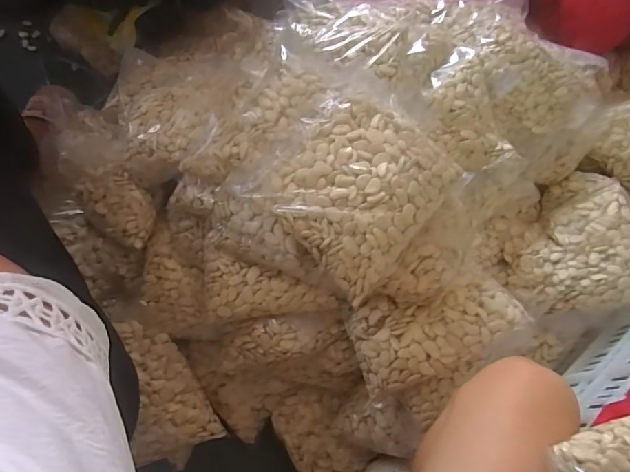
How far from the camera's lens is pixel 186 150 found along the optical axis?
0.623 metres

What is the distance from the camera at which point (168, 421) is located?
0.632 m

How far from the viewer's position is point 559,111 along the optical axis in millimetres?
718

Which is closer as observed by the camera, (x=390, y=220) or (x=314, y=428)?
(x=390, y=220)

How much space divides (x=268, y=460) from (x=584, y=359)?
1.684 ft

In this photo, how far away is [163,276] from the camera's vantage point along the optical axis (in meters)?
0.674

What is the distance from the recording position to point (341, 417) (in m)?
0.679

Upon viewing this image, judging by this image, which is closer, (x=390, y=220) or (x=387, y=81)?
(x=390, y=220)

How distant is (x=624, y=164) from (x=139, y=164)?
0.808 m

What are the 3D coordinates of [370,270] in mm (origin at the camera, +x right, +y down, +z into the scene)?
(64, 40, 524)

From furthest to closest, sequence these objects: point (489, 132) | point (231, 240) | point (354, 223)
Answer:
1. point (489, 132)
2. point (231, 240)
3. point (354, 223)

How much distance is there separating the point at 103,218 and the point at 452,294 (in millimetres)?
518

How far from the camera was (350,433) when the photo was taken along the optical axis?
665 millimetres

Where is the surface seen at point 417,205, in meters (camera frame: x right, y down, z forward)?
(0.121, -0.036, 0.538)

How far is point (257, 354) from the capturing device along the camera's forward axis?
62.0 centimetres

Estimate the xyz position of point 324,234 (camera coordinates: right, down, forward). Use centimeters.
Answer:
(1.1, -0.1, 52.1)

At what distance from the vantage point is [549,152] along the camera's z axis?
0.737 m

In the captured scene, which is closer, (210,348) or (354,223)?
(354,223)

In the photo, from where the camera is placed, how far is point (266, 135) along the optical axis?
1.841 feet

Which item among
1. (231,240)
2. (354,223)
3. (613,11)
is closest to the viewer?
(354,223)

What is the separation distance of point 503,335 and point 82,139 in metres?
0.756

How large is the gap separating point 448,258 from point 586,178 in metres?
0.357

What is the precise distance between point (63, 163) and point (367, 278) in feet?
1.917
